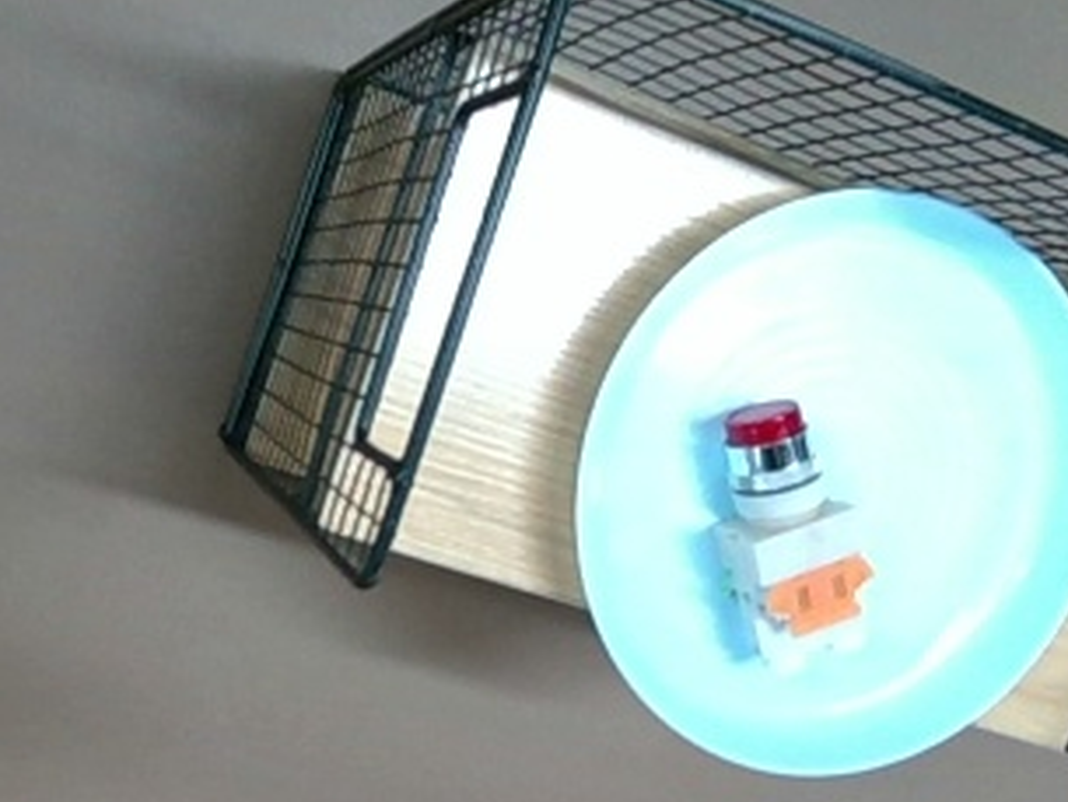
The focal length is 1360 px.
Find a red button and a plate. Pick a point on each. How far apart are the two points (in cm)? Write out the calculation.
Red button: pixel (761, 425), depth ≈ 40.1 cm
Plate: pixel (926, 337), depth ≈ 42.7 cm
Offset in the image plane ≈ 6.7 cm
Depth offset = 42.7 - 40.1 = 2.6 cm
Total distance = √(offset in the image plane² + depth offset²) = √(6.7² + 2.6²) = 7.2 cm
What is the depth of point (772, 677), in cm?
43.4
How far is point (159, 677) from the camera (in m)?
0.570
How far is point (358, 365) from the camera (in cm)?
40.5
